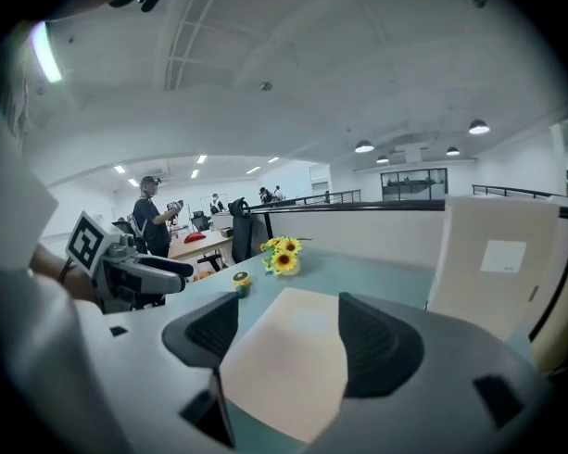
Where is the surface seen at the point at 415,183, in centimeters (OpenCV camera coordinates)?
(629.6, -203.5, 493.2)

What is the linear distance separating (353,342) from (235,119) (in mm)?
3360

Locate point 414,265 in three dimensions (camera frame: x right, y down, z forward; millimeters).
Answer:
(555, 169, 448)

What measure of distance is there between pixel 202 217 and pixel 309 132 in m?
3.822

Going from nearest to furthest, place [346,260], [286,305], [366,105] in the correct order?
[286,305], [346,260], [366,105]

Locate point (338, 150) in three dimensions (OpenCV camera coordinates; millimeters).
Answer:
(2069, -2910, 4656)

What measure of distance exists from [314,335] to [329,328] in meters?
0.037

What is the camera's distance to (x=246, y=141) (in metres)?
2.611

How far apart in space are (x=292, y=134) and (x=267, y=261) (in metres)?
3.745

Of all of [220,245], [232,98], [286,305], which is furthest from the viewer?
[232,98]

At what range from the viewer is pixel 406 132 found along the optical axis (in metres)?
3.662

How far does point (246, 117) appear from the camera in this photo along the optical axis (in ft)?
8.020

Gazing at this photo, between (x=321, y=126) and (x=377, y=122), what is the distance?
1.990 m

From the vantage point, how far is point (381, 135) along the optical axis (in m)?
4.173

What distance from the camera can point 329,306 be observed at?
319 millimetres

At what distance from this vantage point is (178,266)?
0.221m

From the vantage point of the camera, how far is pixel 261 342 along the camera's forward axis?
24.7 cm

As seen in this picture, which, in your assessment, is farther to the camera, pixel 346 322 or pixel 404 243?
pixel 404 243

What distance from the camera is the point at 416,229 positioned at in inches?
16.67

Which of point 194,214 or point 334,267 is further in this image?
point 194,214

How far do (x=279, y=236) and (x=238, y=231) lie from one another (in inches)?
16.55

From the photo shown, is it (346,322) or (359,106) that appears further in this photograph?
(359,106)

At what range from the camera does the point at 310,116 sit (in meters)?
3.308
